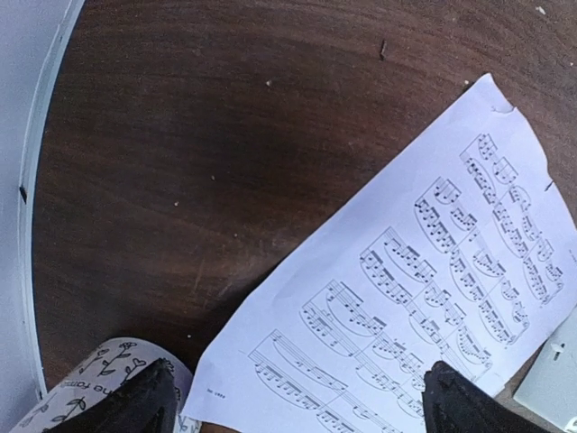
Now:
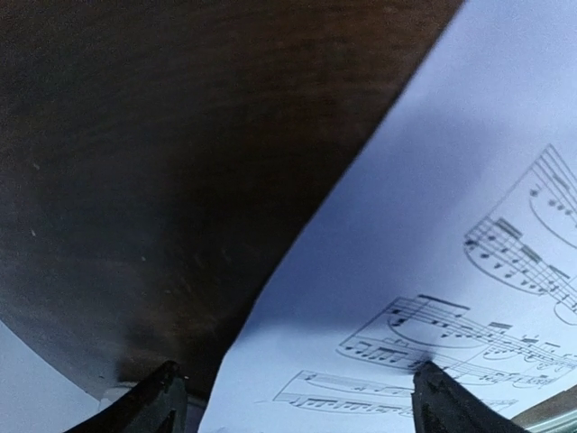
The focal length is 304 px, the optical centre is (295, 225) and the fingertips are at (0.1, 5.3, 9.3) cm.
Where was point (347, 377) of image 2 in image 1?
[296, 346]
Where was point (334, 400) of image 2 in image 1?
[280, 376]
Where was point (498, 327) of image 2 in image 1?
[378, 322]
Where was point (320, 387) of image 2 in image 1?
[278, 353]
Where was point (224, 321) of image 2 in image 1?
[245, 283]
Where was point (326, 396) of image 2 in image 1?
[278, 367]
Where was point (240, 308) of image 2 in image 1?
[259, 275]
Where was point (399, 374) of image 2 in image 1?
[325, 352]
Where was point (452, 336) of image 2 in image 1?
[354, 321]
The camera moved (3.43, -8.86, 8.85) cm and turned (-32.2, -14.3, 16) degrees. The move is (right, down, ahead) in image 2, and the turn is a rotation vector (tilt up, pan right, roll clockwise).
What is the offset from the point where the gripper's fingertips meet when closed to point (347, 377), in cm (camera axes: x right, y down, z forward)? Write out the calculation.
Match in image 1: (296, 346)
Lens distortion: noticeable, but triangulation still works here
Without the rotation = (296, 346) rotated by (32.2, 14.3, -16) degrees = (382, 155)
Disparity in y = 155 - 377 = -222 px
Pixels from centre = 155 - 225 = -70 px
Depth = (focal length · move down - pixels from centre · move ahead) / disparity = (304 · (-8.86) - (-70) · 8.85) / (-222) = (-2693.44 - (-619.5)) / (-222) = -2073.94 / (-222) = 9.3 cm
Right of the camera ≈ 1.7 cm
Down from the camera ≈ 5.1 cm
Offset = (right, down, depth) - fingertips = (1.7, 5.1, 9.3) - (0.1, 5.3, 9.3) = (1.6, -0.2, 0.0) cm
Between the fingers? yes
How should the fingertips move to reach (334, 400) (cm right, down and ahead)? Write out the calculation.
Match in image 1: (280, 376)
Lens distortion: noticeable, but triangulation still works here
Without the rotation = (280, 376) rotated by (32.2, 14.3, -16) degrees = (372, 185)
Disparity in y = 185 - 400 = -215 px
Pixels from centre = 185 - 225 = -40 px
Depth = (focal length · move down - pixels from centre · move ahead) / disparity = (304 · (-8.86) - (-40) · 8.85) / (-215) = (-2693.44 - (-354)) / (-215) = -2339.44 / (-215) = 10.9 cm
Right of the camera ≈ 1.6 cm
Down from the camera ≈ 7.1 cm
Offset = (right, down, depth) - fingertips = (1.6, 7.1, 10.9) - (0.1, 5.3, 9.3) = (1.5, 1.8, 1.6) cm
Between the fingers? no
